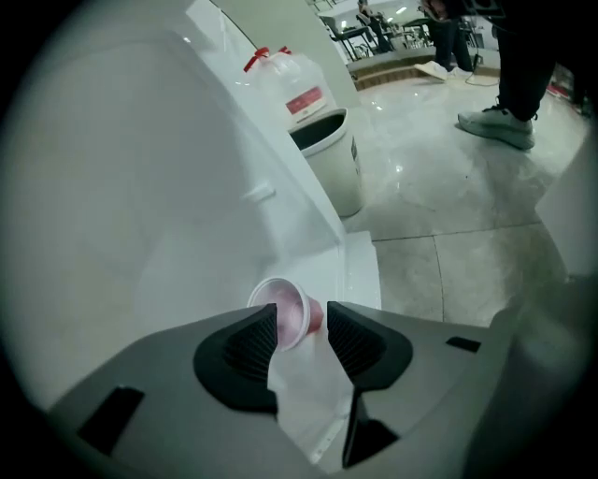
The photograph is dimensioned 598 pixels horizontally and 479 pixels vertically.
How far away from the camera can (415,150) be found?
0.301 metres

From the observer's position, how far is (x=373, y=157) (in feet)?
1.246

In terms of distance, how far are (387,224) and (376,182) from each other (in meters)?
0.131

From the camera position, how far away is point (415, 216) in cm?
25.7

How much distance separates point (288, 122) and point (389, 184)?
21.38 inches

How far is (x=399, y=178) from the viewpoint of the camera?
30.7 cm

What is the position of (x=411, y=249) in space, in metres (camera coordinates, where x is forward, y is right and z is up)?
(0.240, 0.225, -0.027)

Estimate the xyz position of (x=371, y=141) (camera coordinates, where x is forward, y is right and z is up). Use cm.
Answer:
(41.2, 25.3, 33.2)

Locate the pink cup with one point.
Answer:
(287, 313)

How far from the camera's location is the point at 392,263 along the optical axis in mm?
252

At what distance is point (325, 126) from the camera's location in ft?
1.016

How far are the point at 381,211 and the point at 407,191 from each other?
0.085 m

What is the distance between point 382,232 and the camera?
29.0 centimetres

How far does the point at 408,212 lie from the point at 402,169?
0.136 m

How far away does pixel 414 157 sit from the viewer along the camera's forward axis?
29.6 centimetres
